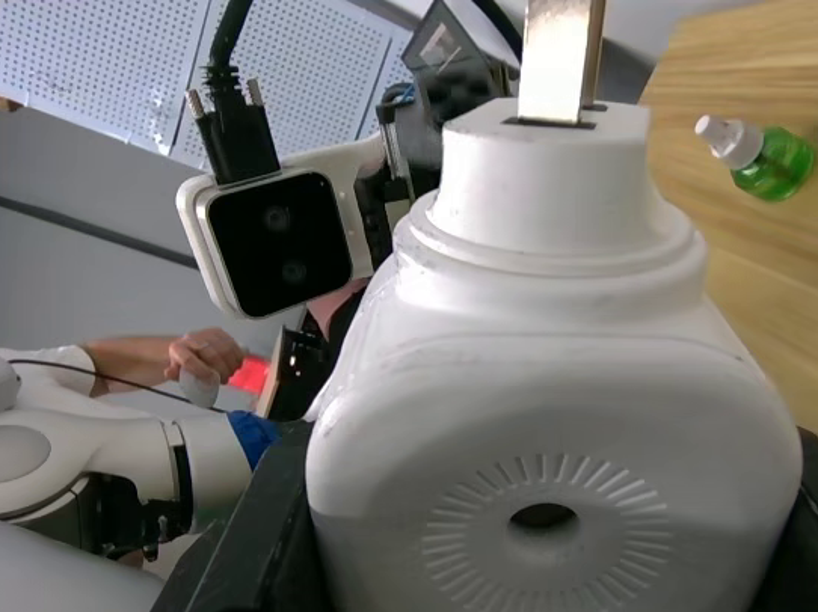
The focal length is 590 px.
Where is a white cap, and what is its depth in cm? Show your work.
Location: (735, 142)
Opposite edges: (696, 124), (757, 154)
Span in pixels = sqrt((757 - 696)^2 + (154 - 124)^2) = 68 px
Actual span ≈ 4.5 cm
Distance from the camera = focal length * actual span / span in pixels = 590 * 4.5 / 68 = 39.0 cm
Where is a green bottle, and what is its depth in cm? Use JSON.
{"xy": [768, 162], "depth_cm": 38.3}
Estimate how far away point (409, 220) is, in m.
0.07
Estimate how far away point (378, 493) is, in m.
0.07
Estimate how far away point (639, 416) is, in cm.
6.2
